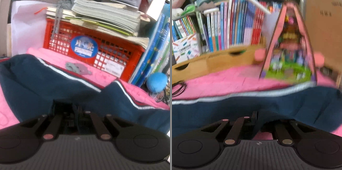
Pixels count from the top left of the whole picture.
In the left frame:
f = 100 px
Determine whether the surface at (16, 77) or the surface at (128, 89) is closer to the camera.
The surface at (16, 77) is the nearer one.

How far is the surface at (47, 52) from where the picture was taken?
Somewhere near 33.5 cm.

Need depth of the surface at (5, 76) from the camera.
The camera is 14.7 cm from the surface at (5, 76).

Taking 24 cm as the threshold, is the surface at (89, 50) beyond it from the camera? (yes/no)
Yes

